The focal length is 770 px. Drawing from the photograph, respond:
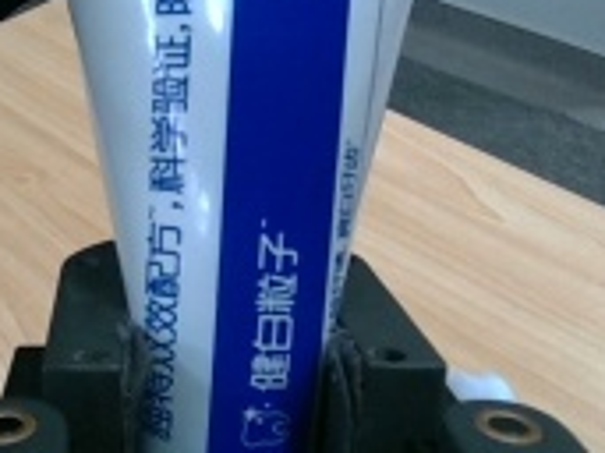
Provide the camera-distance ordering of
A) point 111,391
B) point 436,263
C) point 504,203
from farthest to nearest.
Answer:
point 504,203 → point 436,263 → point 111,391

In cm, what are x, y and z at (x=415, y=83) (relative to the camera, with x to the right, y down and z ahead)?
(21.6, -28.8, 165.1)

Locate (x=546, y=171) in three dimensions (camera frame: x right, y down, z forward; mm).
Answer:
(410, -93, 1460)

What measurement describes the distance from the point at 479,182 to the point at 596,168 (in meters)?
1.109

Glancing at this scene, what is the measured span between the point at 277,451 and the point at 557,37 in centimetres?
165.5

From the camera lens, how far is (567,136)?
154.8 cm

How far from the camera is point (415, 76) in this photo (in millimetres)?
1673

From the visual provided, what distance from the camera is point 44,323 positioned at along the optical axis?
34.9 centimetres

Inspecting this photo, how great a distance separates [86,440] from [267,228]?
28 mm

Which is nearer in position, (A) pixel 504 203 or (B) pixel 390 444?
(B) pixel 390 444

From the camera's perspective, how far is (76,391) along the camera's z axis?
0.072 meters

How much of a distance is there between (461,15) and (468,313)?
1.427 metres

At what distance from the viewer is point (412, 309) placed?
1.241 feet

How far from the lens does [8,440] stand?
2.56 inches

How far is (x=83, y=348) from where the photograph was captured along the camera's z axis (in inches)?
2.98

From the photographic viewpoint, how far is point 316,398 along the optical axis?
0.085 metres

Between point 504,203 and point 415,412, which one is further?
point 504,203

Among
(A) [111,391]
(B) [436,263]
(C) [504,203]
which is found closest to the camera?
(A) [111,391]

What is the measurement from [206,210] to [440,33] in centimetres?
173.8

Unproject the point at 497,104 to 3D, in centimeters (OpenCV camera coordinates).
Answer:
(36.1, -23.4, 160.7)

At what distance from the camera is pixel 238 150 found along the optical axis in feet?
0.254
